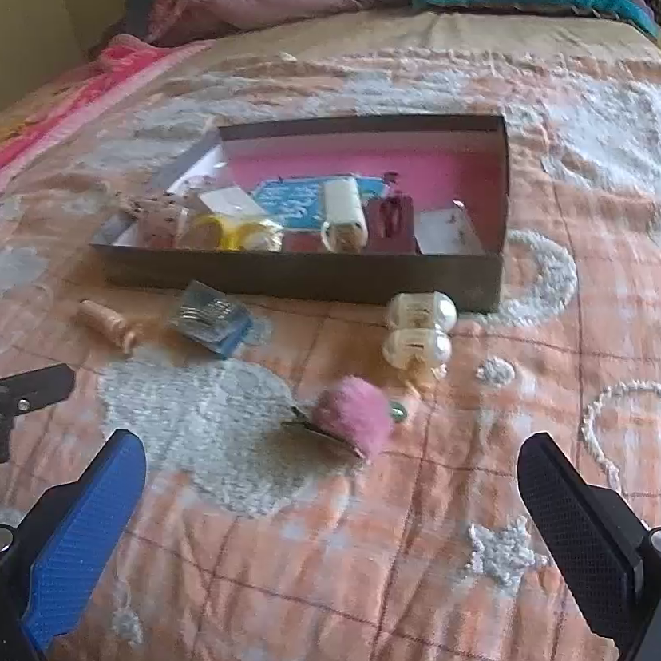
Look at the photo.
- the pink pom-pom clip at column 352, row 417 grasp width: 1.5in
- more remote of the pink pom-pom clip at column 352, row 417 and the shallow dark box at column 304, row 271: The shallow dark box
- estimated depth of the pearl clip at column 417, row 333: 9.6in
